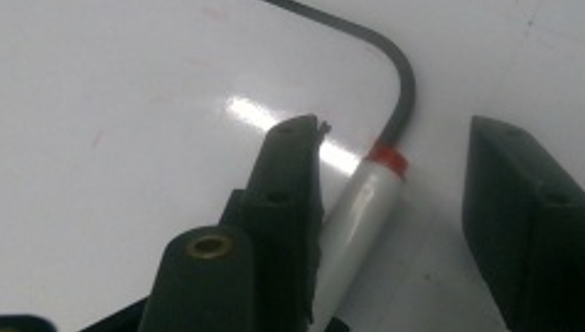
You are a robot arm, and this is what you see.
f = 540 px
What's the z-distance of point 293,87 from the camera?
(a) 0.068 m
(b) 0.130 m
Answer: b
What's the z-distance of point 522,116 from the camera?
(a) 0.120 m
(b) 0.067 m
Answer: a
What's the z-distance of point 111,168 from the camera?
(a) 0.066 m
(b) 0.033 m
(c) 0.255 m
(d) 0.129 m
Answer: d
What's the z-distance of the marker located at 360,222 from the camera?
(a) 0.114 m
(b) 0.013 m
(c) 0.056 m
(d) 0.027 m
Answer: a
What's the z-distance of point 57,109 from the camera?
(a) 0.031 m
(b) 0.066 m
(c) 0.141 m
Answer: c
